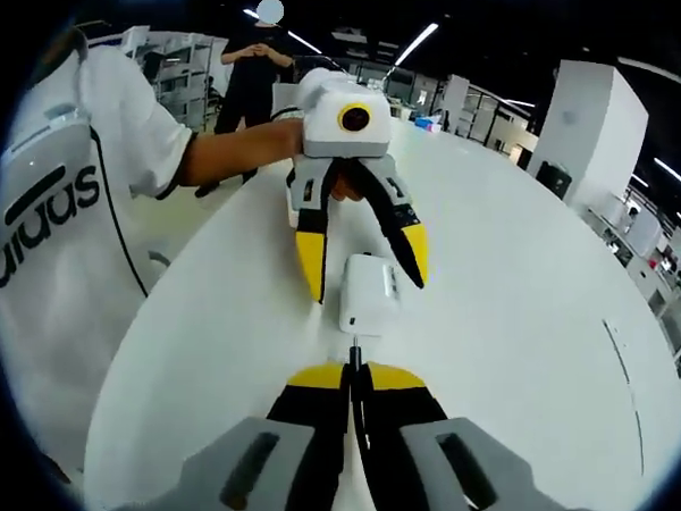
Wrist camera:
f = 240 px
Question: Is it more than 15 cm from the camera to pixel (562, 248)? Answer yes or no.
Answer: Yes

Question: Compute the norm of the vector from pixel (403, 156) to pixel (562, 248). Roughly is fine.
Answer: ~45 cm

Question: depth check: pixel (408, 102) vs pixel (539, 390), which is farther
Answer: Pixel (408, 102)

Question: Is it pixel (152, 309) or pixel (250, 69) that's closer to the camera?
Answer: Pixel (152, 309)

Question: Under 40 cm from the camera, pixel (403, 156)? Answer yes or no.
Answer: No

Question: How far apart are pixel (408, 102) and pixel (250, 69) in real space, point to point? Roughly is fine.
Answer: ~595 cm

